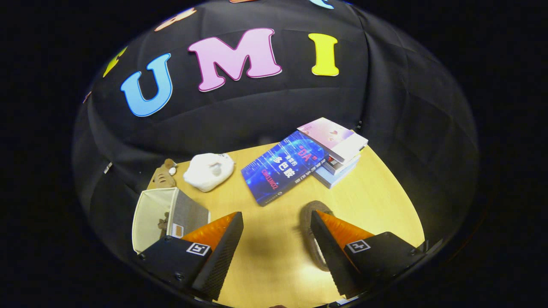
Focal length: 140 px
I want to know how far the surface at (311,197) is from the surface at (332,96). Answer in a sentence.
They're about 605 millimeters apart.
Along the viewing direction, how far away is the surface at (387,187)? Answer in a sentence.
It's roughly 375 millimeters from the lens.
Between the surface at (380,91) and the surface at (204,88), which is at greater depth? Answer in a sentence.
It's the surface at (380,91).
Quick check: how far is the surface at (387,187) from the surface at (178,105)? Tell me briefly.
About 925 millimeters.
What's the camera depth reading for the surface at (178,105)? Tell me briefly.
469 millimeters from the camera.
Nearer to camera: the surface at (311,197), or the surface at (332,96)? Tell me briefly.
the surface at (311,197)
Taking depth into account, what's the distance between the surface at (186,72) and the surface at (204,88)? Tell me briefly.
137 millimeters
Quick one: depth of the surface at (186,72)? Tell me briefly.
Approximately 372 millimeters.
